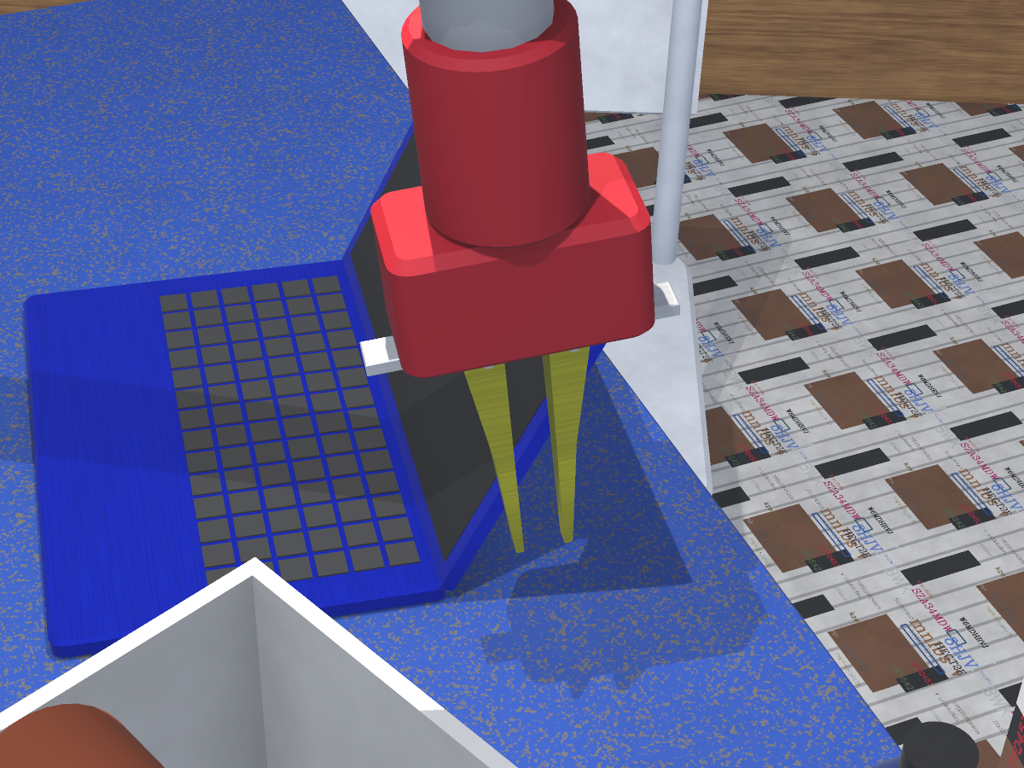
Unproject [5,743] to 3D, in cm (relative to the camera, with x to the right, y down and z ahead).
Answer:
(-18.0, 12.8, 67.6)

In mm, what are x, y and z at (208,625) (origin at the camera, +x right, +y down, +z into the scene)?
(-122, 97, 766)

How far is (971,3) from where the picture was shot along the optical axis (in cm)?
308.7

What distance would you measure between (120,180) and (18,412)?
25.0 centimetres

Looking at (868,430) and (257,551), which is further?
(868,430)

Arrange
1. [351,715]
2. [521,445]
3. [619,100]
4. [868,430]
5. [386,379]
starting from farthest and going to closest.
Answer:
[868,430], [619,100], [386,379], [521,445], [351,715]

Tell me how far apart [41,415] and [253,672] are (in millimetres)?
343

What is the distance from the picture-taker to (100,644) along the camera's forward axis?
0.959 m

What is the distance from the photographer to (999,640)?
87.90 inches

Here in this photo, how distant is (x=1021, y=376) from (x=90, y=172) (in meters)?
1.652

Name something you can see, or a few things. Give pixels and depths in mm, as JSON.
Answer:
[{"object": "laptop", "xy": [253, 444], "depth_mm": 1075}]

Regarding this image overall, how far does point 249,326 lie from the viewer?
115.8 cm

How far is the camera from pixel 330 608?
0.982 m

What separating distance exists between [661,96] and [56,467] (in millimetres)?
990

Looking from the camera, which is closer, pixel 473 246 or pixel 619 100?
pixel 473 246

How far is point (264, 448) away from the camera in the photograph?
42.16 inches

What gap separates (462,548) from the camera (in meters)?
0.979

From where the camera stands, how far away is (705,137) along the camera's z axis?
10.133 feet
